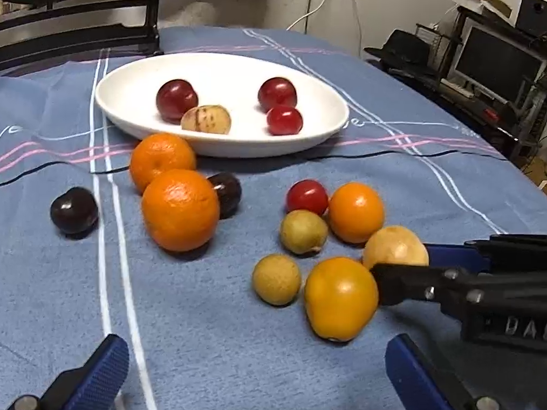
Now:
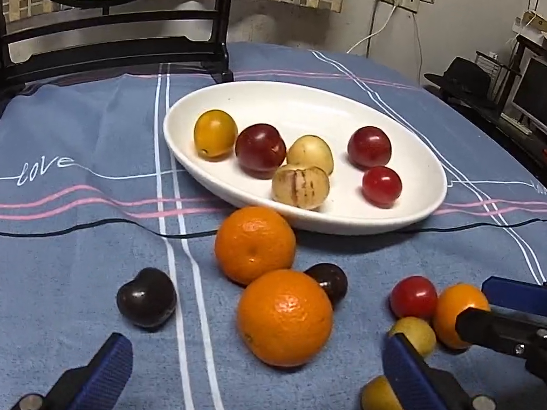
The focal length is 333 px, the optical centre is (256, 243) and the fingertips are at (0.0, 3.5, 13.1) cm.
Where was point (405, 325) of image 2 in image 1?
[293, 216]
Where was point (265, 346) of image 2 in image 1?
[160, 226]
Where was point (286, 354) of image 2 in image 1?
[178, 231]
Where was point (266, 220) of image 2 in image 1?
[167, 139]
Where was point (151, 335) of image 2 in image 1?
[78, 241]
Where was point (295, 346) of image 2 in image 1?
[183, 221]
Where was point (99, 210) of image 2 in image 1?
[41, 158]
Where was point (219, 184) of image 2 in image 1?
[134, 122]
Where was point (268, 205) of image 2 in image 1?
[173, 132]
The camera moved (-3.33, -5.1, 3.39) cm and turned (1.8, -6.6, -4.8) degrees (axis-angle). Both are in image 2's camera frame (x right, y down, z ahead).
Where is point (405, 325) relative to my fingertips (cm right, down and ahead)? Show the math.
Same point in image 1: (293, 216)
Lens distortion: too large to triangulate
Depth by eye ≈ 15.9 cm
Right of the camera ≈ 7.8 cm
Down from the camera ≈ 4.3 cm
From the fingertips = (right, down, depth) - fingertips = (7.8, 4.3, 15.9) - (0.0, 3.5, 13.1) = (7.8, 0.8, 2.8) cm
Would the fingertips close on that exact spot? no
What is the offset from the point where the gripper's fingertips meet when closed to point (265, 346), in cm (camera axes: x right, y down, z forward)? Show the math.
Same point in image 1: (160, 226)
Lens distortion: small
Corrected for the turn = (160, 226) rotated by (-1.8, 6.6, 4.8) degrees = (202, 231)
Parallax in y = 231 - 346 = -115 px
Pixels from centre = 231 - 243 = -12 px
Depth = (focal length × move down - pixels from centre × move ahead) / parallax = (333 × (-5.1) - (-12) × 3.39) / (-115) = (-1698.3 - (-40.68)) / (-115) = -1657.62 / (-115) = 14.4 cm
Right of the camera = (x - centre x) × depth / focal length = (265 - 256) × 14.4 / 333 = 0.4 cm
Down from the camera = (y - centre y) × depth / focal length = (346 - 243) × 14.4 / 333 = 4.5 cm
From the fingertips = (right, down, depth) - fingertips = (0.4, 4.5, 14.4) - (0.0, 3.5, 13.1) = (0.4, 1.0, 1.3) cm
Would the fingertips close on that exact spot? maybe
